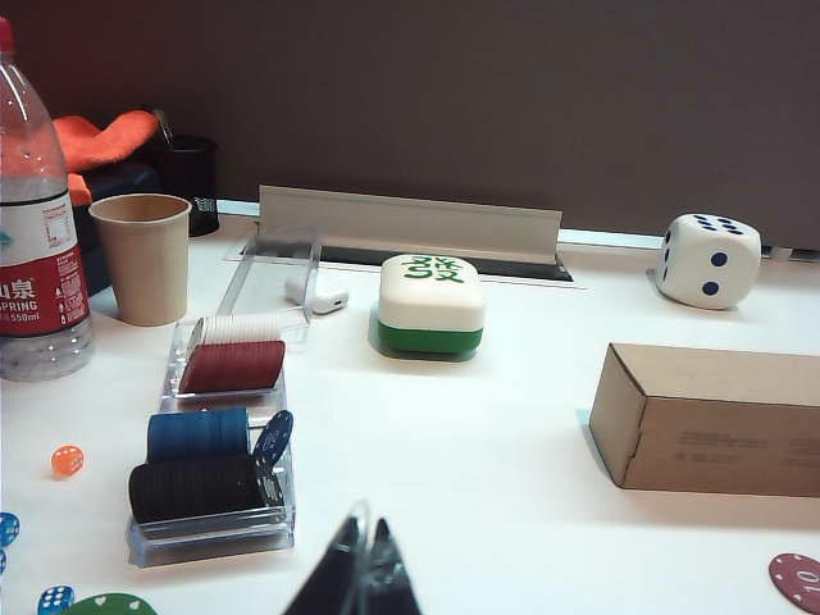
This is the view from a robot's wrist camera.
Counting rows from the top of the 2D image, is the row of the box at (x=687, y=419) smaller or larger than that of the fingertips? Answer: smaller
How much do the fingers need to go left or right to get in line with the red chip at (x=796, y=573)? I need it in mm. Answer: right 206mm
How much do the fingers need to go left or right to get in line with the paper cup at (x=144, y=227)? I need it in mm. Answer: left 202mm
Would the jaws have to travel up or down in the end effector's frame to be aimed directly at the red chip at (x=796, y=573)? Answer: down
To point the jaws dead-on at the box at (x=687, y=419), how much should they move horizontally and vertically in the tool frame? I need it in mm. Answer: right 161mm / down 141mm
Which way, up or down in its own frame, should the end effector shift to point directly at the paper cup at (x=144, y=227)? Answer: down
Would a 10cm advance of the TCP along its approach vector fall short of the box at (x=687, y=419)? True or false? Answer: true
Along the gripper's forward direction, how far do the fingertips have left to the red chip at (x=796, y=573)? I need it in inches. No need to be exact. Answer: 5in
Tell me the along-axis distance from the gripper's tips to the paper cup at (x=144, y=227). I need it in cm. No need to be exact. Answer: 35cm
